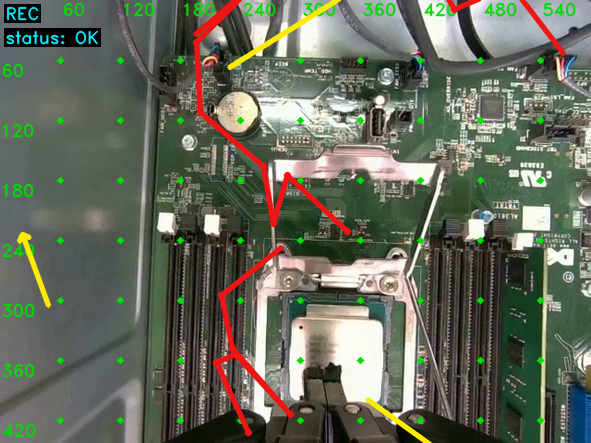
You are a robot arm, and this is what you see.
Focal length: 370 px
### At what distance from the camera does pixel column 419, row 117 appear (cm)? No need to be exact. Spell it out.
Eighteen centimetres

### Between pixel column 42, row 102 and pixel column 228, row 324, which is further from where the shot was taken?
Pixel column 228, row 324

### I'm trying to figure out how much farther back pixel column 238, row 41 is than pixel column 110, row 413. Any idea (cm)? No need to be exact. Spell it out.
Four centimetres

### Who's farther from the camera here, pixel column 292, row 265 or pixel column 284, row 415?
Pixel column 292, row 265

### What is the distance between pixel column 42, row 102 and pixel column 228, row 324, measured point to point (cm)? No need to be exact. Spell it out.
Twelve centimetres

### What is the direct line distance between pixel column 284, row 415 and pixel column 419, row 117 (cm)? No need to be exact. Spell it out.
Fourteen centimetres

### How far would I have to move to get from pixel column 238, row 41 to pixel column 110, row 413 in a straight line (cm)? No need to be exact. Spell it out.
Eighteen centimetres

